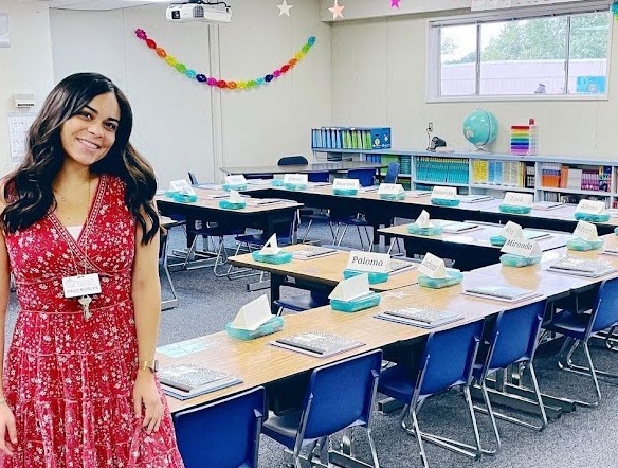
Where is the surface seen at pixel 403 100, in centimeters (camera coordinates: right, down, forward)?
(129, -182, 1087)

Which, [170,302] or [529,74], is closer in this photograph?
[170,302]

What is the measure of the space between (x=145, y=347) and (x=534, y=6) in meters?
8.34

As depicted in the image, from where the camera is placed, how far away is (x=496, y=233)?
18.5 feet

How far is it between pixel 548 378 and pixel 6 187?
359 centimetres

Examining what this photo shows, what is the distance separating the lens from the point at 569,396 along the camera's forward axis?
4.42 metres

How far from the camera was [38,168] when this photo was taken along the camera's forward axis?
196 cm

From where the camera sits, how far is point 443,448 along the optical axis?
378 centimetres

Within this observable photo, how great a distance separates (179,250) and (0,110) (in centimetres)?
237

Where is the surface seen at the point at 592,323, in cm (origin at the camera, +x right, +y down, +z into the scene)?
(150, 47, 424)

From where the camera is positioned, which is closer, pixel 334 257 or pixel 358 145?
pixel 334 257

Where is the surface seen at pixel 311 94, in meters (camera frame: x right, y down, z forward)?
(0.04, -2.03, 11.69)

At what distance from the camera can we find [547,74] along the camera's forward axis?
942cm

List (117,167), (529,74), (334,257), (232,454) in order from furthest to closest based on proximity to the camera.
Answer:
(529,74) > (334,257) > (232,454) > (117,167)

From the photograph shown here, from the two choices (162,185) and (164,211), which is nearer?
(164,211)

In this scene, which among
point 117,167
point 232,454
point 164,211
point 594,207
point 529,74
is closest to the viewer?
point 117,167

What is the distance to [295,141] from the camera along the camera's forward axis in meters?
11.7

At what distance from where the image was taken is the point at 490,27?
992cm

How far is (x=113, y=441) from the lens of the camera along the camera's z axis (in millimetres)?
2039

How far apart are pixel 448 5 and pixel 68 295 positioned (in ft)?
29.0

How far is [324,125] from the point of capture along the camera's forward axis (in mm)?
11981

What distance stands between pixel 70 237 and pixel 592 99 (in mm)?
8003

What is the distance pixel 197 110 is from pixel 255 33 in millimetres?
1375
